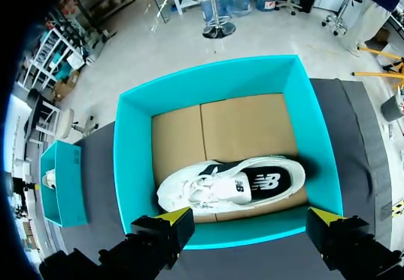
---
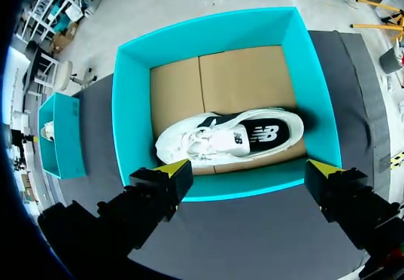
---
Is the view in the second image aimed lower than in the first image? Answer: Yes.
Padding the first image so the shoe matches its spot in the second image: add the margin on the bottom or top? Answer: Bottom.
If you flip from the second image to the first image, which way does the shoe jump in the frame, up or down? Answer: Down.
